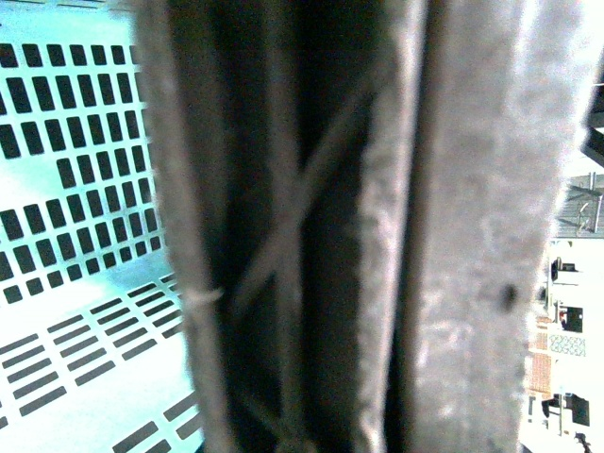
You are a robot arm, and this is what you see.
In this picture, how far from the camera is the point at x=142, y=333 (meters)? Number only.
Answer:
0.258
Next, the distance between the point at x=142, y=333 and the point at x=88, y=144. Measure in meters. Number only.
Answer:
0.133
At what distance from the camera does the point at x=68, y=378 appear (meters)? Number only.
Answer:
0.225
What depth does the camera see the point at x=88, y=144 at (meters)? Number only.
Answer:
0.252
